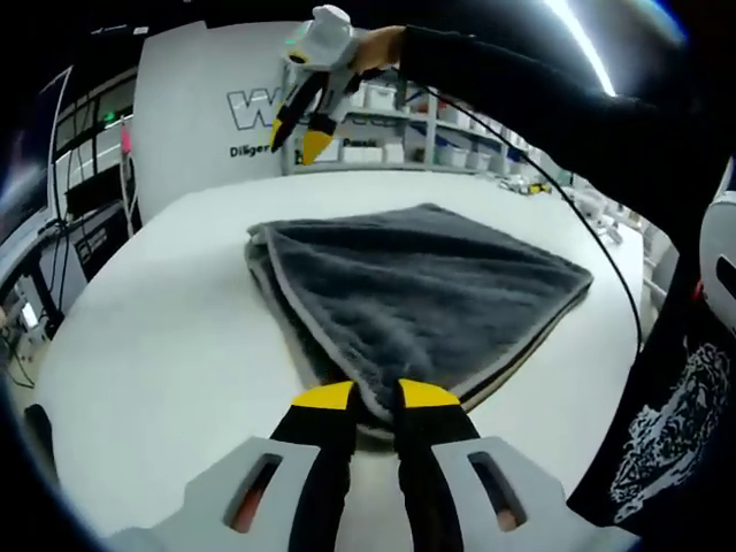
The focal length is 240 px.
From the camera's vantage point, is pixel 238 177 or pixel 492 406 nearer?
pixel 492 406

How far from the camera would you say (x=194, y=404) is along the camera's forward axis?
0.105 meters

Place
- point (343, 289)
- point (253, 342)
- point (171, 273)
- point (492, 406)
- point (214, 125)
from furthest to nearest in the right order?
point (214, 125), point (171, 273), point (343, 289), point (253, 342), point (492, 406)

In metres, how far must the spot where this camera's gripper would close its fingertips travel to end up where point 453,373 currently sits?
0.051

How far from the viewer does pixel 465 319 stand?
17.5cm

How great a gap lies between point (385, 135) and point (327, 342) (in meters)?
3.170

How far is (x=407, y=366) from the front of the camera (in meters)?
0.133

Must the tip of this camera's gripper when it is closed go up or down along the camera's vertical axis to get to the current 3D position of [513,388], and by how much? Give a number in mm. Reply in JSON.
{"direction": "down", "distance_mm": 25}

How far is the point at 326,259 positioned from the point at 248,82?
2.799 m

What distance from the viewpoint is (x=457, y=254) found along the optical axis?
270mm

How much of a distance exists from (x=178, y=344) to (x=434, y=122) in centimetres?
281.5

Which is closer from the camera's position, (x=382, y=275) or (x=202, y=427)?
(x=202, y=427)

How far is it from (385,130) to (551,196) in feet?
7.478

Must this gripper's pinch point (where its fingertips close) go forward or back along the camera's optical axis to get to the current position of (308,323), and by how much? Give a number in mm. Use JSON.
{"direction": "forward", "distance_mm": 38}

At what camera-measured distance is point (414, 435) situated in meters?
0.067

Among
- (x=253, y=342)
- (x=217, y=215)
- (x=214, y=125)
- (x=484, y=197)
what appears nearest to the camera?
(x=253, y=342)

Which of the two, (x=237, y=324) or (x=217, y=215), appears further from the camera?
(x=217, y=215)

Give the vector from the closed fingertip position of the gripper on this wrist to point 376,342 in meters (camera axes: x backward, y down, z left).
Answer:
(-0.028, -0.007, -0.005)

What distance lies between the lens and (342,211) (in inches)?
18.04

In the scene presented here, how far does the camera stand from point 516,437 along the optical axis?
0.322ft

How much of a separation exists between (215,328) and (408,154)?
331.7cm

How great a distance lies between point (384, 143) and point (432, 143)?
58.3cm

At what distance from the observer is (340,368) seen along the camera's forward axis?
139 mm

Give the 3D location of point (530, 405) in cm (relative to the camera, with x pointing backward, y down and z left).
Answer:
(-11.6, 8.4, -10.1)

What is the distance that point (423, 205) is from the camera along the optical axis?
0.457 meters

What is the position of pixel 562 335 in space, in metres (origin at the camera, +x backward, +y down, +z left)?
(-0.170, 0.056, -0.175)

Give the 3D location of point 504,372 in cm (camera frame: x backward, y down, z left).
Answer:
(-13.6, 6.5, -8.7)
